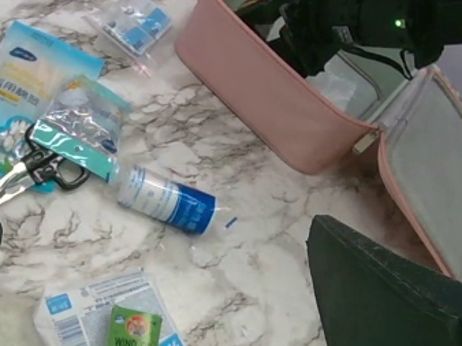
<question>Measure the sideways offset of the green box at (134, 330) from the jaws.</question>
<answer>left: 0.017 m</answer>
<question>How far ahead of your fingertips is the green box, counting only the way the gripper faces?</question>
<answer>0.060 m</answer>
